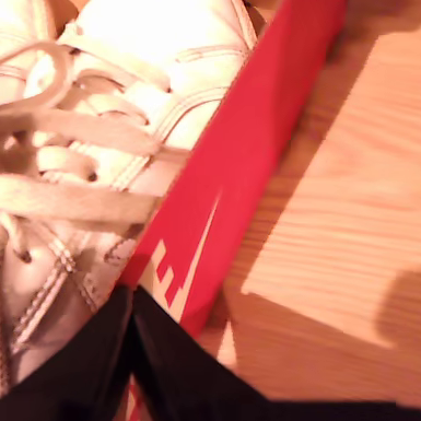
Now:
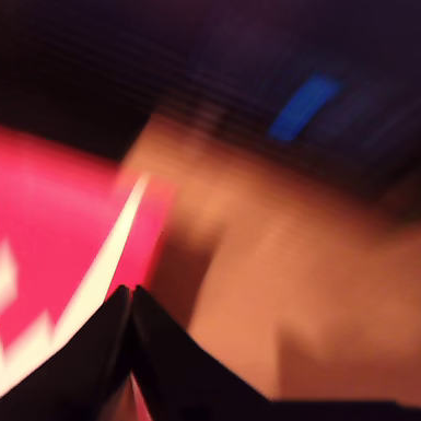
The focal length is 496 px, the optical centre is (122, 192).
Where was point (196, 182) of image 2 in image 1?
out of view
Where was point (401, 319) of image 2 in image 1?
out of view
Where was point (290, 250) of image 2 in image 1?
out of view
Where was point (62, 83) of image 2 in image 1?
out of view
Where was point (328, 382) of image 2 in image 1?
out of view
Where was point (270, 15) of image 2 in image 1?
out of view
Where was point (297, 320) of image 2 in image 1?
out of view
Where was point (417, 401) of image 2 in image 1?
out of view
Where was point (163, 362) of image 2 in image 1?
on the gripper
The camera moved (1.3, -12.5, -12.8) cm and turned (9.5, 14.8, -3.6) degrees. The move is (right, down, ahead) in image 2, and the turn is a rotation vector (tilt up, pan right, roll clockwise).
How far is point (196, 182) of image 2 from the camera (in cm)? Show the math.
Same point in image 1: out of view, so can't triangulate
Depth by eye ≈ 45.4 cm
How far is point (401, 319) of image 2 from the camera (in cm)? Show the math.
Same point in image 1: out of view, so can't triangulate
Depth by eye ≈ 39.1 cm
